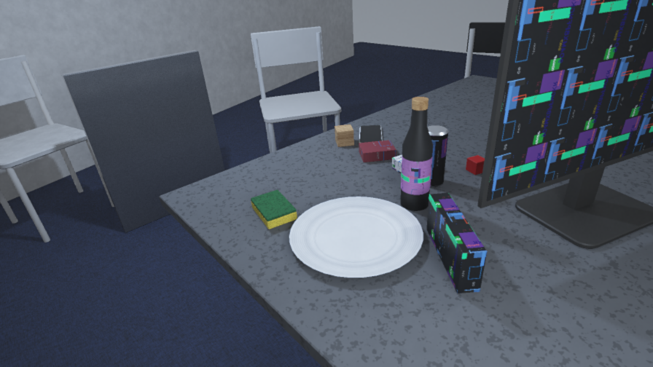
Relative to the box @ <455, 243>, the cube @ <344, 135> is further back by 51.9 centimeters.
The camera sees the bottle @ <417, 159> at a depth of 74.2 centimeters.
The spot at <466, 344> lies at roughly 51.4 centimeters from the camera.
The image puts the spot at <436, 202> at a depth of 67.4 centimeters.
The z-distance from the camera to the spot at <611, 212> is 73.5 centimeters.
